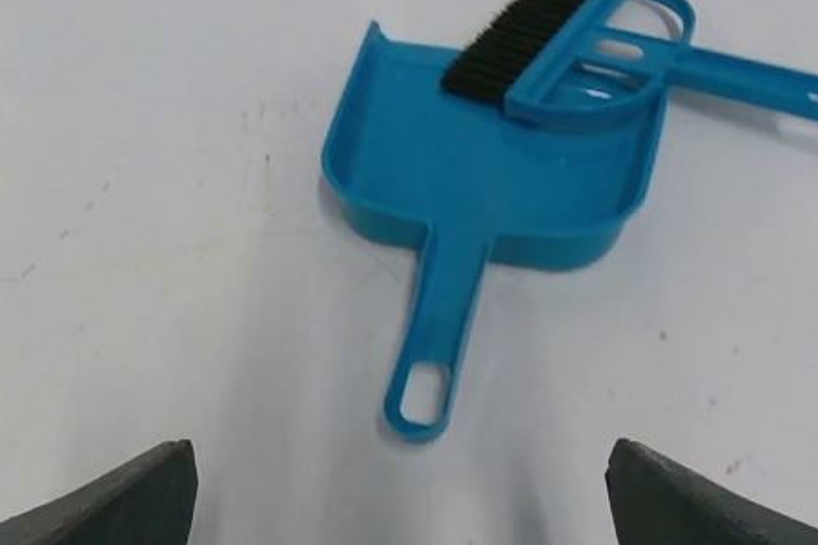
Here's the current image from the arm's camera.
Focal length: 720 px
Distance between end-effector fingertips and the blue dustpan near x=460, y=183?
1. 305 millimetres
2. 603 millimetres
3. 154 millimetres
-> 3. 154 millimetres
